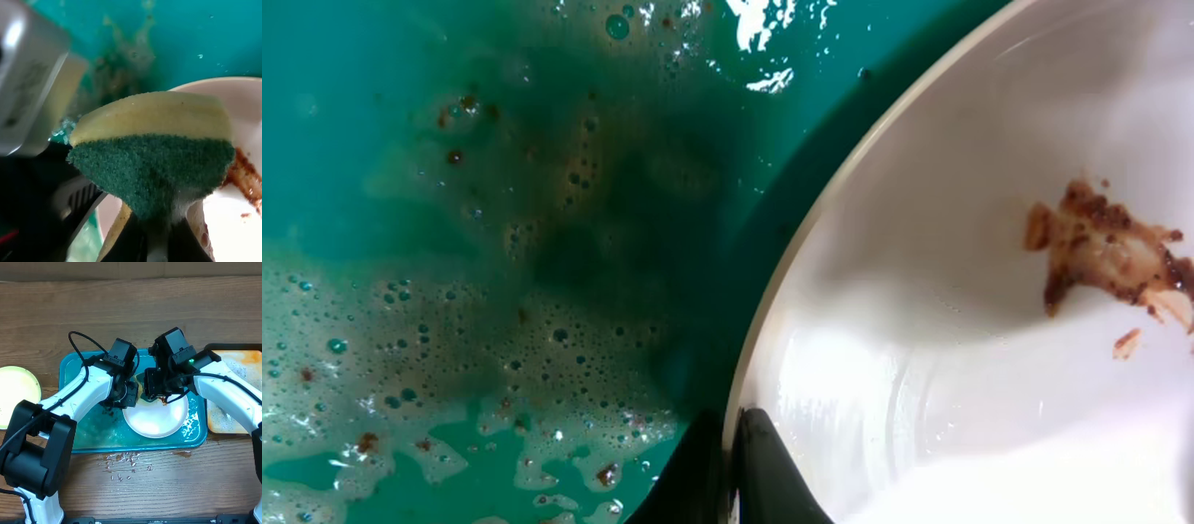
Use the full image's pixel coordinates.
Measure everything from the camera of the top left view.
Operator: Quick one: depth of the sponge at pixel 152,164 in cm? A rough figure will do.
Robot: 7 cm
Operator: What is the distance between the camera and the point at 103,87 in cm? A rough figure will do.
Robot: 18 cm
Operator: Estimate the camera's range to the point at 152,230. (in cm) A rough figure will do.
Robot: 7 cm
